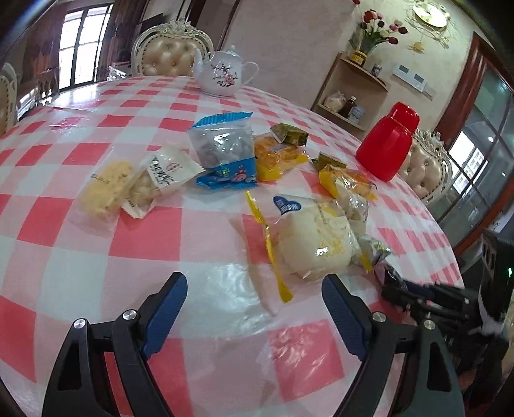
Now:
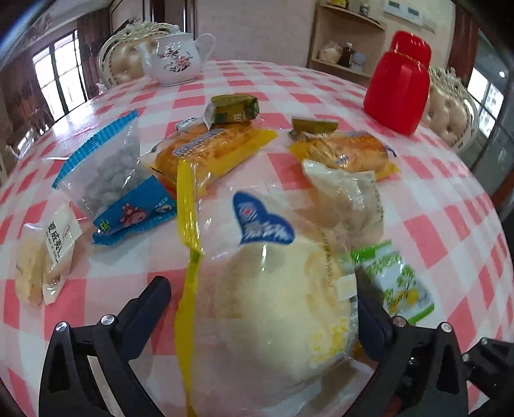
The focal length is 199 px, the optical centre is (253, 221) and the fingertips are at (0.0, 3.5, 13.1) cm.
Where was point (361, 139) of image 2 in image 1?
[357, 175]
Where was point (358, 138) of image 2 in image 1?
[356, 174]
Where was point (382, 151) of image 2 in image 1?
[369, 184]
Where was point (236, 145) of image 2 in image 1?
[291, 158]
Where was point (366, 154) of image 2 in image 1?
[360, 184]
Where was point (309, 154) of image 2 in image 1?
[330, 177]
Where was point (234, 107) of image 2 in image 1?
[296, 135]
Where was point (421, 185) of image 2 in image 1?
[390, 213]
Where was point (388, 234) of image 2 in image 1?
[368, 231]
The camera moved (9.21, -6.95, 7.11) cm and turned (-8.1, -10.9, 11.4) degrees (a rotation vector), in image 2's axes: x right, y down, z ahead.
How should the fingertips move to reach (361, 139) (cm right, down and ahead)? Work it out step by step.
Same point in image 1: (357, 175)
Lens distortion: too large to triangulate
Estimated depth ≈ 17.3 cm
Right of the camera ≈ 11.2 cm
Down from the camera ≈ -8.5 cm
Offset = (right, down, depth) − fingertips = (11.2, -8.5, 17.3) − (0.0, 3.5, 13.1) = (11.2, -12.0, 4.2) cm
Between the fingers? no
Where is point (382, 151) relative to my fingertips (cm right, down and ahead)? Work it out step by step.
Same point in image 1: (369, 184)
Lens distortion: significant, but it mostly cancels in the depth
Corrected for the turn = (369, 184) rotated by (8.1, 10.9, -11.4) degrees = (419, 115)
Parallax in x = 419 − 382 = 37 px
Pixels from centre = 419 − 253 = 166 px
Depth = (focal length × move right − pixels from centre × move ahead) / parallax = (199 × 9.21 − 166 × 7.11) / 37 = (1832.79 − 1180.26) / 37 = 652.53 / 37 = 17.6 cm
Right of the camera ≈ 14.2 cm
Down from the camera ≈ -7.7 cm
Offset = (right, down, depth) − fingertips = (14.2, -7.7, 17.6) − (0.0, 3.5, 13.1) = (14.2, -11.2, 4.5) cm
Between the fingers? no
